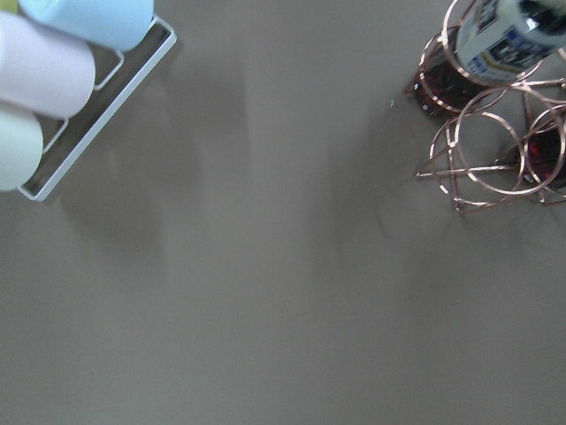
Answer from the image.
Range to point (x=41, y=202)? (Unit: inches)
Point (x=41, y=202) is at a depth of 17.3 inches.
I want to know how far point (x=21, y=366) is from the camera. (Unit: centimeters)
The camera sees point (x=21, y=366) at a depth of 42.1 centimeters.
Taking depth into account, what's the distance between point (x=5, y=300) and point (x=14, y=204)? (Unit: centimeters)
In the real scene, point (x=5, y=300) and point (x=14, y=204) are separated by 10.2 centimeters, point to point.
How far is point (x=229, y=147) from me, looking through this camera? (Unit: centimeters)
Seen from the camera, point (x=229, y=147) lies at a depth of 44.3 centimeters.
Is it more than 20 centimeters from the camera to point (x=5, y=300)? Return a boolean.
True
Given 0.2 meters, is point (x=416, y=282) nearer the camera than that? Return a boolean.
False
